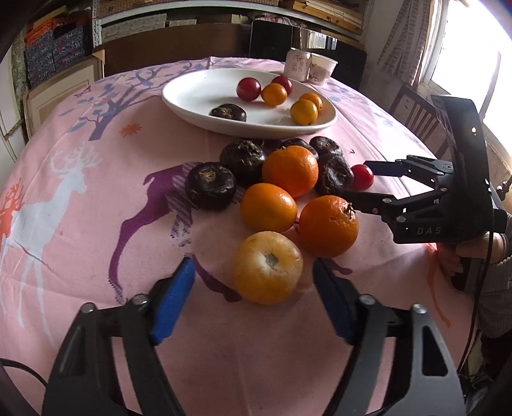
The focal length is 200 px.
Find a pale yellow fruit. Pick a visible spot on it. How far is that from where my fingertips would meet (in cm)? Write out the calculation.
Where the fingertips would meet: at (253, 261), depth ≈ 13.1 cm
Pale yellow fruit: at (268, 267), depth ≈ 10.0 cm
Ahead = object depth - fingertip depth = 10.0 - 13.1 = -3.1 cm
Right of the fingertips ≈ 0.8 cm
Down from the fingertips ≈ -0.5 cm
Total distance = √(ahead² + right² + down²) = √((-3.1)² + 0.8² + (-0.5)²) = 3.2 cm
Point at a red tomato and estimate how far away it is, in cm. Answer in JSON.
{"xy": [362, 176], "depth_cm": 17.8}
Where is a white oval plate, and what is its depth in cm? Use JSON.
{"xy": [199, 95], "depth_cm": 26.8}
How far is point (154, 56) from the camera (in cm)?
75.5
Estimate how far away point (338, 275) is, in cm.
13.1
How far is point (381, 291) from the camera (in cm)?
12.2
